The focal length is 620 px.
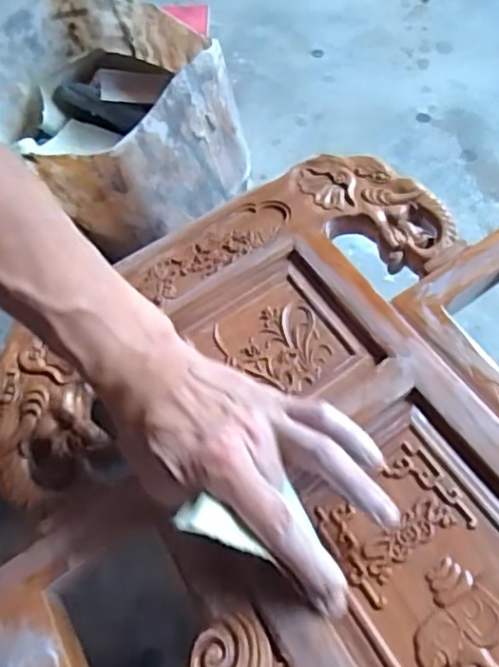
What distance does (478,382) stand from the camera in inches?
15.50

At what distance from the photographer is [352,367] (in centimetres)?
42.5

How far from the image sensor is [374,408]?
0.402 m

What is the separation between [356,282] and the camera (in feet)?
1.476

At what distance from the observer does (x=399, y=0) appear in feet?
2.630

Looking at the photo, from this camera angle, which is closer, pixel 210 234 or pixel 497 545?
pixel 497 545

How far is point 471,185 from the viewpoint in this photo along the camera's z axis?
644mm

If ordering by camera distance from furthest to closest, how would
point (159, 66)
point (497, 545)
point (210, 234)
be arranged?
point (159, 66)
point (210, 234)
point (497, 545)

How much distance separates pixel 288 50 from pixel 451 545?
0.658m

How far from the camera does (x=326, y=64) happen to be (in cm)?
76.2

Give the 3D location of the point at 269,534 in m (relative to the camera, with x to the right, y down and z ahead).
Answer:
(0.013, 0.100, 0.338)

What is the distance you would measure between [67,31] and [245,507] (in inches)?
21.03

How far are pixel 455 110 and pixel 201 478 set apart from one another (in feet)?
1.825

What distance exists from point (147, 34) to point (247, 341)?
1.224ft

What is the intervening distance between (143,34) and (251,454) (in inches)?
18.81

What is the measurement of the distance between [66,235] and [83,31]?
38.3 centimetres

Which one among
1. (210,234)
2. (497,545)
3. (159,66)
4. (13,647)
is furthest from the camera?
(159,66)

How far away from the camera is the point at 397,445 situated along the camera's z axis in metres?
0.392

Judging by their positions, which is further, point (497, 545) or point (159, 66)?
point (159, 66)

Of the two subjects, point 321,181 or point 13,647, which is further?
point 321,181

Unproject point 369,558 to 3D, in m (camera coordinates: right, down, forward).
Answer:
(0.070, 0.123, 0.363)

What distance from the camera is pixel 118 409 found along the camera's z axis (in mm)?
377

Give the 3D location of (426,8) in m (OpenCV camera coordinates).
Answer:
(0.247, -0.460, 0.789)
